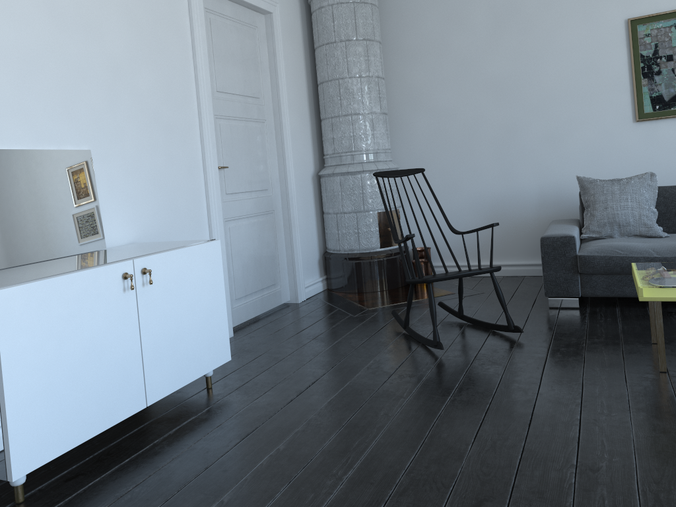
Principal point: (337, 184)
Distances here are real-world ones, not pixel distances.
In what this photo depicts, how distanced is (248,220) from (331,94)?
139cm

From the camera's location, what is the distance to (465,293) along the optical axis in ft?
14.8

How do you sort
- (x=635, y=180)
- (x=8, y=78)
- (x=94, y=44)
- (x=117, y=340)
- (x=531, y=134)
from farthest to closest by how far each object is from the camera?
(x=531, y=134) → (x=635, y=180) → (x=94, y=44) → (x=8, y=78) → (x=117, y=340)

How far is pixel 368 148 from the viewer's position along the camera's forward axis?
4.95 m

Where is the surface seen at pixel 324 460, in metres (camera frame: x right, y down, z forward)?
(-0.05, 0.98, 2.05)

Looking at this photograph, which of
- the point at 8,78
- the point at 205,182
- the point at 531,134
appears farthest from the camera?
the point at 531,134

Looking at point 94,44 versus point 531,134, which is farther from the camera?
point 531,134

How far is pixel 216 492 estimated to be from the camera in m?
1.91

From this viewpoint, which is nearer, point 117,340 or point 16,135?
point 117,340

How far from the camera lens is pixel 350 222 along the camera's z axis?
4.91m

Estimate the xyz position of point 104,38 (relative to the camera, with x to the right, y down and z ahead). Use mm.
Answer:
(-1233, -769, 3072)

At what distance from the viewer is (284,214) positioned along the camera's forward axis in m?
4.72

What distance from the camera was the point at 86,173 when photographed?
2876 millimetres

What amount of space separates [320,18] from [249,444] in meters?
3.70

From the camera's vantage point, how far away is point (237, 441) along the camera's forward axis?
2.27 metres

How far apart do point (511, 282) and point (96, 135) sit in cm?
338

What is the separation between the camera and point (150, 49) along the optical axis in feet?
11.1

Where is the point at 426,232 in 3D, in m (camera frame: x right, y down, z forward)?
(0.82, 0.44, 5.35)

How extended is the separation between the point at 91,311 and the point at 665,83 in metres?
4.35

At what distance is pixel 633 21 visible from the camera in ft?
15.0

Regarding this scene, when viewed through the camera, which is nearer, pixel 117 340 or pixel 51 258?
pixel 117 340

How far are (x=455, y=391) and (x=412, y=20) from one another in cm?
364

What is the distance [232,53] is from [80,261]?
3.13 metres
